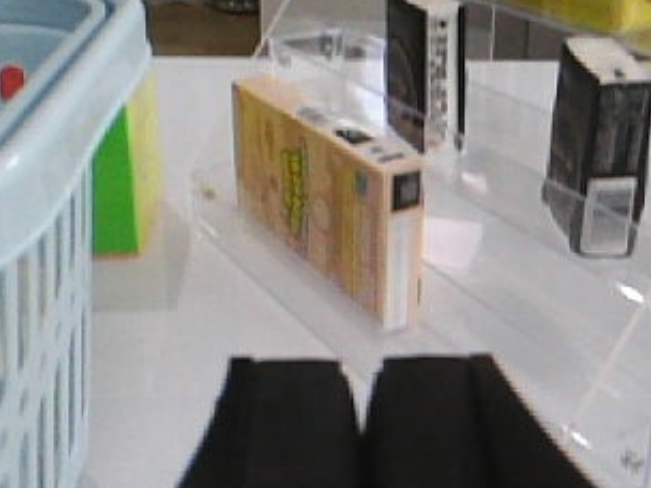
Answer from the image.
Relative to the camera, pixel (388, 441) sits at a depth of 0.101 meters.
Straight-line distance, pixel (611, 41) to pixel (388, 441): 0.350 meters.
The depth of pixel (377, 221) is 0.484 meters.
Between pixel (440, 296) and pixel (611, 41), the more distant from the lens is pixel (440, 296).
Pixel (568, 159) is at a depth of 0.419 meters.
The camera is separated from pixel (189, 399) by 0.469 meters.
